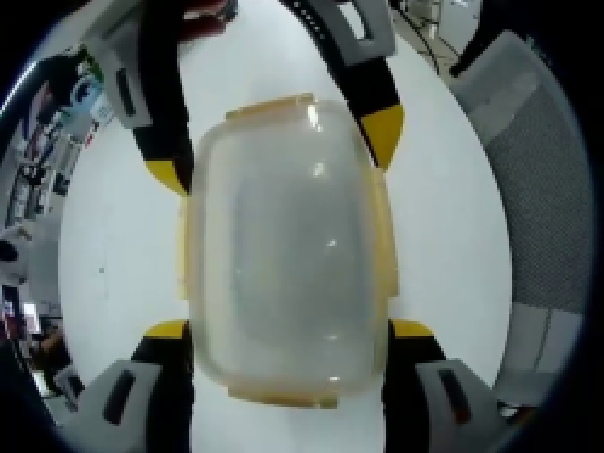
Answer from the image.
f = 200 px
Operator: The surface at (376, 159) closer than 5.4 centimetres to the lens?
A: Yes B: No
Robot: B
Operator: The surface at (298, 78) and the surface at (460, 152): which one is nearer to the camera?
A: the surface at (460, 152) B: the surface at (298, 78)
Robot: A
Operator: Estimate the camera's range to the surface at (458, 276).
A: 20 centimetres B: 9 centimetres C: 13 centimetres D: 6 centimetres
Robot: C
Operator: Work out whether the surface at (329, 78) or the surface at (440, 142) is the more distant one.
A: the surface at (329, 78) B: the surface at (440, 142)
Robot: A
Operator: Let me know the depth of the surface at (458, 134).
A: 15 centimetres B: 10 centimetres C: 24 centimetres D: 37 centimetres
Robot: A
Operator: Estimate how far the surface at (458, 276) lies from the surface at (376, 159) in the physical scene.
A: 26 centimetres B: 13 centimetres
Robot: B
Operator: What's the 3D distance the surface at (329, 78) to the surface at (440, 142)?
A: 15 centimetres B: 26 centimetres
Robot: A
